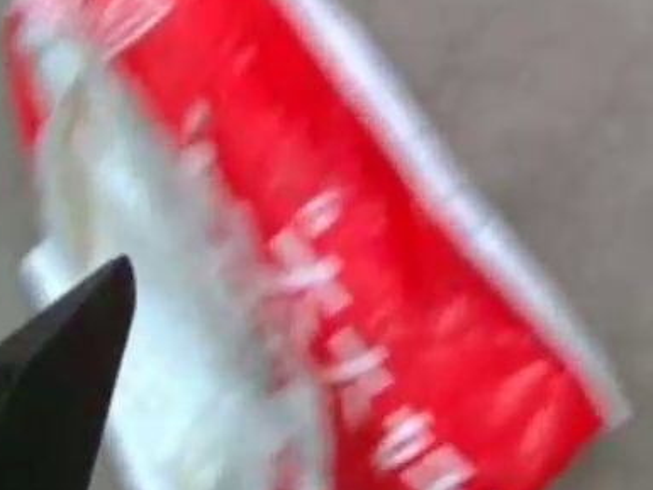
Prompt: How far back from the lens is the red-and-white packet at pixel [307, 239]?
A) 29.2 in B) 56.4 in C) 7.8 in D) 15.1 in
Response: C)

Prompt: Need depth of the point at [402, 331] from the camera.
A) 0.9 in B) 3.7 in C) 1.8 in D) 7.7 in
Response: D)

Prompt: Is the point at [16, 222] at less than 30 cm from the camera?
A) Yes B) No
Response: A)

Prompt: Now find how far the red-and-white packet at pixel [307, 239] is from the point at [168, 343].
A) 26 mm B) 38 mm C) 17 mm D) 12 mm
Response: B)

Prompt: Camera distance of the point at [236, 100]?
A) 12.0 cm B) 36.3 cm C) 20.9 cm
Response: C)

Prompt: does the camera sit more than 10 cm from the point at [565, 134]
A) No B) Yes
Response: B)

